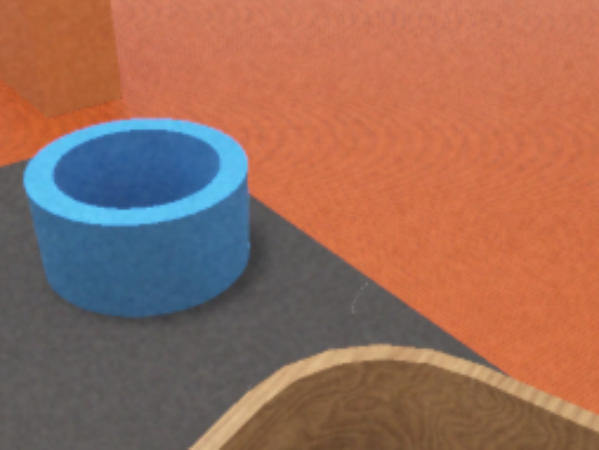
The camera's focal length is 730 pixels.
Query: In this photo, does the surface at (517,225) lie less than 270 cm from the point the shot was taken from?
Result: yep
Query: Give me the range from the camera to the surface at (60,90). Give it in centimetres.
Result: 235.0
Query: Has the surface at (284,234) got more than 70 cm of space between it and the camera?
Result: nope
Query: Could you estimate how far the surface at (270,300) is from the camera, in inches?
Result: 13.0
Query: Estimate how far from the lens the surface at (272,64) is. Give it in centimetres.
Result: 279.1
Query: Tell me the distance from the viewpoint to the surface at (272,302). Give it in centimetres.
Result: 33.0
